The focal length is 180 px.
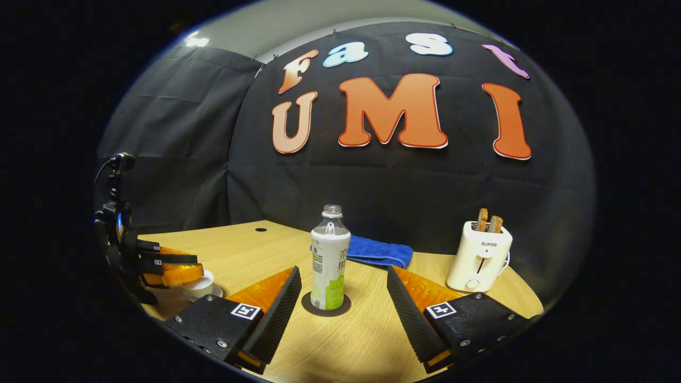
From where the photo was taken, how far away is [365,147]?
0.499 meters

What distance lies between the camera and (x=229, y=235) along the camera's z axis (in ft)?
1.744

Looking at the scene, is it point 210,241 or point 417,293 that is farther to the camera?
point 210,241

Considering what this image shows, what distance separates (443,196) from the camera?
41.0cm

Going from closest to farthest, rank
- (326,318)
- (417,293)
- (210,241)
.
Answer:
(417,293) → (326,318) → (210,241)

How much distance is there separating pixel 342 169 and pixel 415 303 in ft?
1.657

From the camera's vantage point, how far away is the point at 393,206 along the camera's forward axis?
1.605 ft

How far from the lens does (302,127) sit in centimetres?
61.1

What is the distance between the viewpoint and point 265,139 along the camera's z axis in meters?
0.727

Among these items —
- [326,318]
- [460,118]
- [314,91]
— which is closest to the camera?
[326,318]

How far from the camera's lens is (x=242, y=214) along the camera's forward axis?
0.860 metres

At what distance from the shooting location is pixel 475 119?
31.5cm

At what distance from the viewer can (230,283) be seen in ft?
0.866

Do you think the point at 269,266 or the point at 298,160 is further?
the point at 298,160

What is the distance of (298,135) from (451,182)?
574 millimetres

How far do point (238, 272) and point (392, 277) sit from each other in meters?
0.369

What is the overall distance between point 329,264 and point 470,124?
51.0cm

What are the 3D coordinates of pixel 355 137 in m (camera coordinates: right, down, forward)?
(0.043, -0.209, 0.507)

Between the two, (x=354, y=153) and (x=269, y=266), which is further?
(x=354, y=153)

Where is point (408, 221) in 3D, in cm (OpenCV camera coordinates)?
(20.1, 8.7, 47.5)

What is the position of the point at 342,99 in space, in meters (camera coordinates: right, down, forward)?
(0.005, -0.387, 0.514)

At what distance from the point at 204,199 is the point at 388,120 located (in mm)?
1002

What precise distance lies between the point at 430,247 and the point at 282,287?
19.34 inches
